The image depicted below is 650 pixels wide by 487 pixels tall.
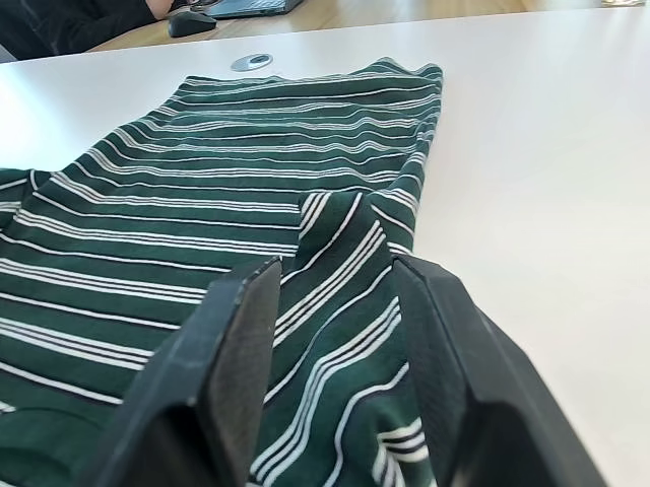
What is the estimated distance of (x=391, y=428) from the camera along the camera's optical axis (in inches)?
4.14

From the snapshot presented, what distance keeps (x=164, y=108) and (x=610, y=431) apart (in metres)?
0.427

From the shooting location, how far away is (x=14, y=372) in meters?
0.154

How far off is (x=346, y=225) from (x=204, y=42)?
0.503 metres

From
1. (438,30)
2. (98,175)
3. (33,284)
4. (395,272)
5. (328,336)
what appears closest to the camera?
(395,272)

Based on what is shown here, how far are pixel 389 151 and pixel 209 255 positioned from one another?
0.484ft

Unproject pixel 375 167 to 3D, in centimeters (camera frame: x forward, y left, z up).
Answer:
(22.2, -3.3, 6.4)

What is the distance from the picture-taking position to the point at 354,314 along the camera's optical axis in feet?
0.473

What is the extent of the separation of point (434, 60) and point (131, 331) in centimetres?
36.2

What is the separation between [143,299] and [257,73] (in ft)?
1.034

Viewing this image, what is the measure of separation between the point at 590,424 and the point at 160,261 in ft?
0.729

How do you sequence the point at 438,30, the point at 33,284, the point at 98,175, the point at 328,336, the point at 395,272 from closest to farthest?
the point at 395,272, the point at 328,336, the point at 33,284, the point at 98,175, the point at 438,30

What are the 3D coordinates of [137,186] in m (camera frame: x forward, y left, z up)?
(0.251, 0.156, 0.057)

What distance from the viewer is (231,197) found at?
225 millimetres

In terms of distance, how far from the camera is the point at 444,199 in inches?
7.52

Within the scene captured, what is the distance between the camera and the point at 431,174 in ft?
0.681

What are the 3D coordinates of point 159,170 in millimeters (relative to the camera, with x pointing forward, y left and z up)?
(262, 144, 73)

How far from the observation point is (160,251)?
0.646ft

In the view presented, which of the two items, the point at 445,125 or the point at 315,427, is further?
the point at 445,125

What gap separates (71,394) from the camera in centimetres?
14.3

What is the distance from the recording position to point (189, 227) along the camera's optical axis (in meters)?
0.208

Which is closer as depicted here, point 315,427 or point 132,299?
point 315,427

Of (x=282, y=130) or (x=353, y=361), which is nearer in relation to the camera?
(x=353, y=361)
